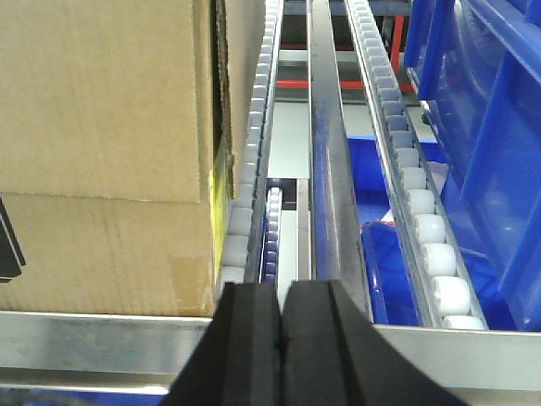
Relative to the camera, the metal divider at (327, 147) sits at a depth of 18.0 inches.
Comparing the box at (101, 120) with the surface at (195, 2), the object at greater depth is the box at (101, 120).
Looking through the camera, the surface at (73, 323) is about 11.8 inches away.
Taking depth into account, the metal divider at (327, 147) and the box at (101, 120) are 11.3 inches apart.
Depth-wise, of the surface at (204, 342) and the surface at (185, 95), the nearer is the surface at (204, 342).
